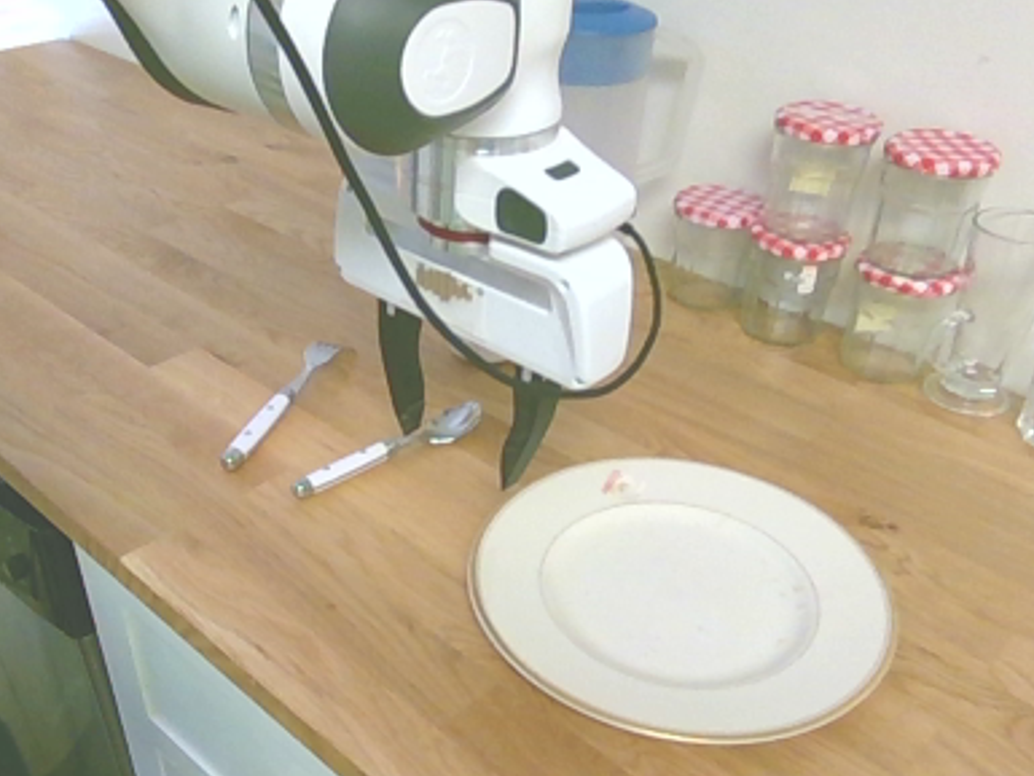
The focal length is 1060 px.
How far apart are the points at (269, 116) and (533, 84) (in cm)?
13.0
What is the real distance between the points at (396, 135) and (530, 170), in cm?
10.3
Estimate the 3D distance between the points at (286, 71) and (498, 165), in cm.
12.5
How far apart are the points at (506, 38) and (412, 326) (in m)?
0.220
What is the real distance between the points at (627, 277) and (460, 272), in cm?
9.5
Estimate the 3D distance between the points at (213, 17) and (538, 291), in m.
0.205
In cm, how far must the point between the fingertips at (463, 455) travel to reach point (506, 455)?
5.2
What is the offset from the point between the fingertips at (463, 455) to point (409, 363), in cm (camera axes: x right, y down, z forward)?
-3.4, -5.6, -1.9
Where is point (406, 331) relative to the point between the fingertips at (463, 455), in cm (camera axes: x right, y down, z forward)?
-3.5, -7.4, -3.4
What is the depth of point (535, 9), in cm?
48.5
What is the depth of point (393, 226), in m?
0.612
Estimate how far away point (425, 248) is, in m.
0.602
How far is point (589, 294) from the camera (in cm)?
52.9
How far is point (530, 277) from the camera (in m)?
0.558
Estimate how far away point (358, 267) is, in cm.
64.4
